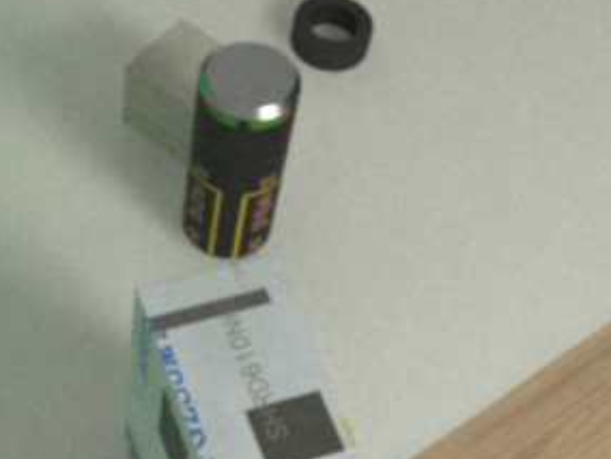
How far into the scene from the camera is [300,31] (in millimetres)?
840

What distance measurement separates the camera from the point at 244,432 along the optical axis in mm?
518

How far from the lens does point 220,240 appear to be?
0.733 meters

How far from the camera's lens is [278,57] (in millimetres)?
668

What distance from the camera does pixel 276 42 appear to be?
85.8cm
